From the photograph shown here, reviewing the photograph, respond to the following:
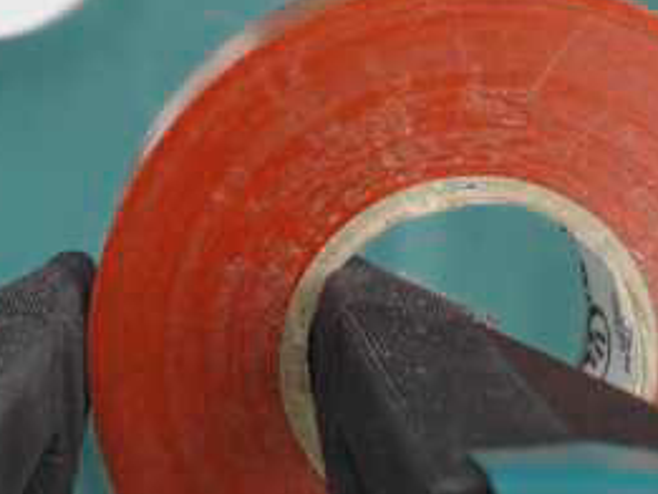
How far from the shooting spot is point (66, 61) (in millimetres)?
402

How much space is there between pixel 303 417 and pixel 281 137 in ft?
0.090

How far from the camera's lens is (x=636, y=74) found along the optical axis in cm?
14.6

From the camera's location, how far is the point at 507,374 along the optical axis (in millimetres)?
123

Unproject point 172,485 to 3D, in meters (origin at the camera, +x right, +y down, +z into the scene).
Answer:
(-0.015, 0.023, 0.155)

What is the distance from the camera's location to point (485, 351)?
0.426 ft

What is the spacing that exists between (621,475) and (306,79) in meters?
0.061

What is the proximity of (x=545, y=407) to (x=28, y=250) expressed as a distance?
30.5cm

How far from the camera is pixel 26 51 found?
1.313ft

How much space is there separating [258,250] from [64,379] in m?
0.022

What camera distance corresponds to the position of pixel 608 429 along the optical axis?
10.8 cm

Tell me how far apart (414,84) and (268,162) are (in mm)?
15

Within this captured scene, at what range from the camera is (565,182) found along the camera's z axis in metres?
0.149

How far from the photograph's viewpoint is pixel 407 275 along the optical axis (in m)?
0.417

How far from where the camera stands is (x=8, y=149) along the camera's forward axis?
402 mm

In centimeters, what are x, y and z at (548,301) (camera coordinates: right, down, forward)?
(5.6, 1.4, 42.2)

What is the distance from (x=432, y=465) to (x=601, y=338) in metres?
0.059

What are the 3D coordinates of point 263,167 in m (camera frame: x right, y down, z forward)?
(-0.006, -0.007, 0.148)
